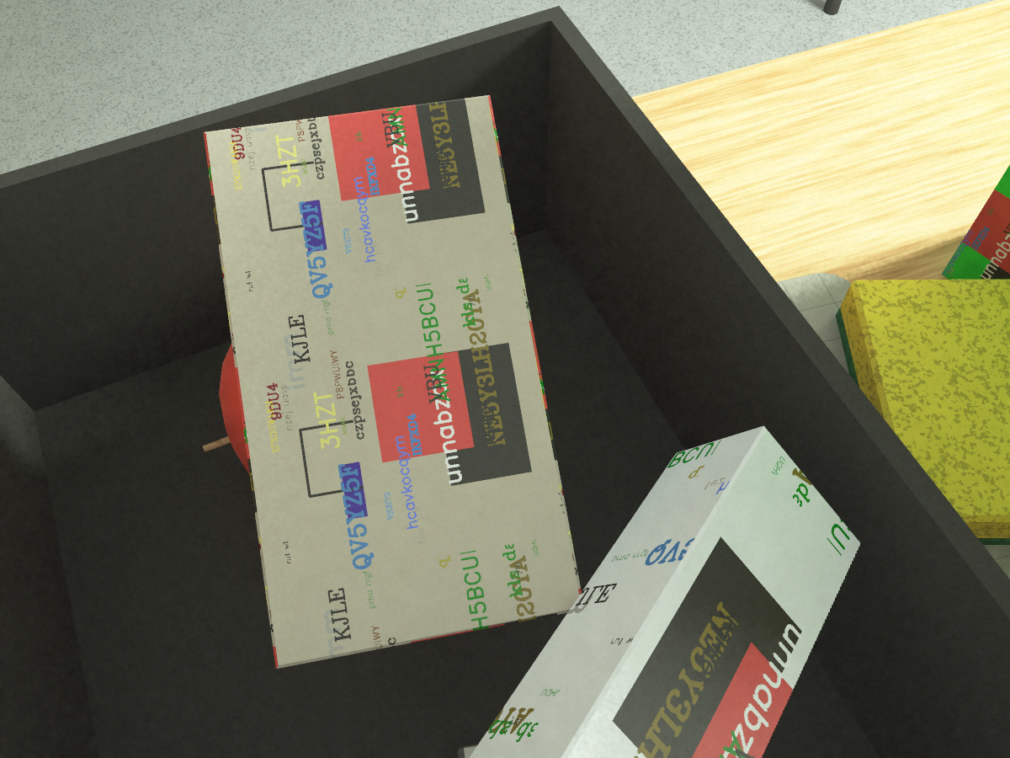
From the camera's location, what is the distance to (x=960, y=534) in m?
0.225

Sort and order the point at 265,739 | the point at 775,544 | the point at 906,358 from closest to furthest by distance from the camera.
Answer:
the point at 775,544, the point at 265,739, the point at 906,358

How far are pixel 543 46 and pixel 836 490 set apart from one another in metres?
0.200

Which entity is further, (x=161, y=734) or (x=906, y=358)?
(x=906, y=358)

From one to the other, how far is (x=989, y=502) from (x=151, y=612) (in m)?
0.318

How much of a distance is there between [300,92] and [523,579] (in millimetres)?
196

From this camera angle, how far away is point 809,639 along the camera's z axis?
21.6 centimetres

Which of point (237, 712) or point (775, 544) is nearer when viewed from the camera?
point (775, 544)

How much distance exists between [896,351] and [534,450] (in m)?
0.208

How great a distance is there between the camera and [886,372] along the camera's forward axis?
0.362 meters

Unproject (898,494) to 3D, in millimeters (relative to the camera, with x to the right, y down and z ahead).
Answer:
(105, 31, 238)

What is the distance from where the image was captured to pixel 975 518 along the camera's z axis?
0.329m

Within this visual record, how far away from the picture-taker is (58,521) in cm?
35.9

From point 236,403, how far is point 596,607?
0.154 metres

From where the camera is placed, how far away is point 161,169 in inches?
12.50

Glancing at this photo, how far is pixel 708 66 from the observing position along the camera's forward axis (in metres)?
1.628

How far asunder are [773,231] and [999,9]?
23.5cm

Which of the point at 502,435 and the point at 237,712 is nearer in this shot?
the point at 502,435

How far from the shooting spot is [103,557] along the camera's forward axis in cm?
35.1

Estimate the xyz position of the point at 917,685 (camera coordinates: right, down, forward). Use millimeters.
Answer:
(123, 91, 265)

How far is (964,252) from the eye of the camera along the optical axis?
40.6 cm

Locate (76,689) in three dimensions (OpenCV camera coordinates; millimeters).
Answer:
(-151, 109, 314)

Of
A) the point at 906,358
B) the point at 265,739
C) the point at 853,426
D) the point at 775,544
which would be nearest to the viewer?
the point at 775,544
